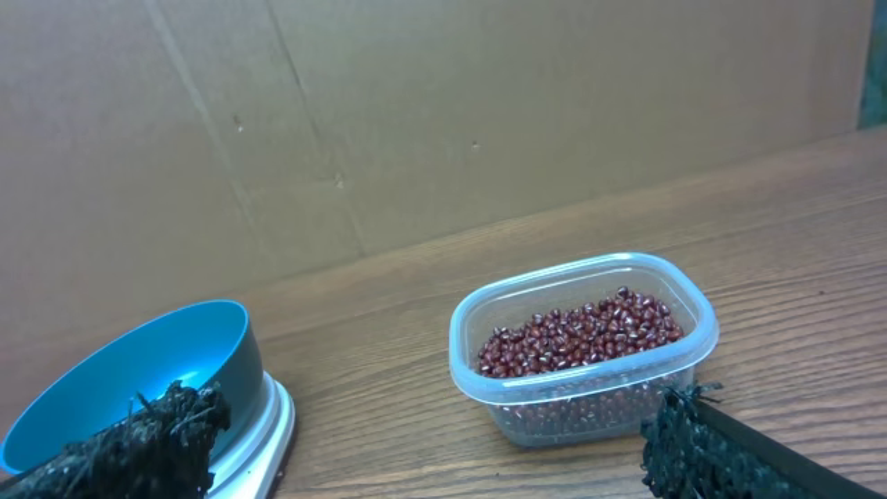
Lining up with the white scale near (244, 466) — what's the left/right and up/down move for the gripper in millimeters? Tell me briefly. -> 140 mm to the left and 203 mm down.
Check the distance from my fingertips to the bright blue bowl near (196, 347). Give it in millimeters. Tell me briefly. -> It's 388 mm.
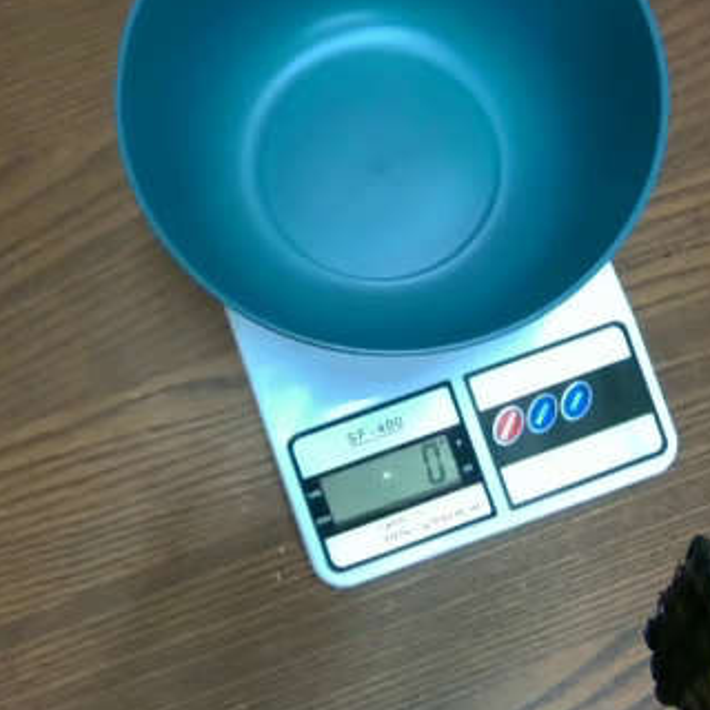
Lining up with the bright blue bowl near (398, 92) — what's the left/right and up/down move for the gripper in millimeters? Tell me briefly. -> 26 mm to the right and 34 mm up.
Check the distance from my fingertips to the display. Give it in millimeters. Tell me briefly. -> It's 188 mm.
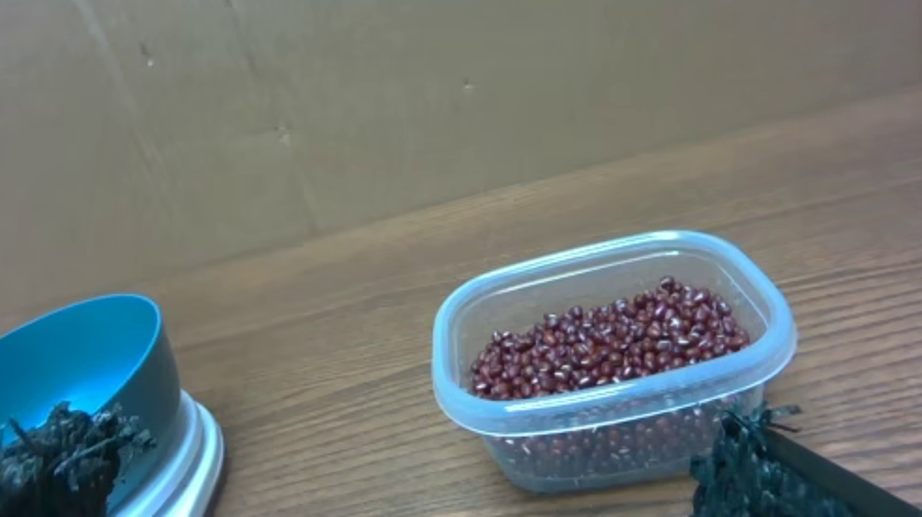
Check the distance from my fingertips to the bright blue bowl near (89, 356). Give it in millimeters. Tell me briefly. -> It's 388 mm.
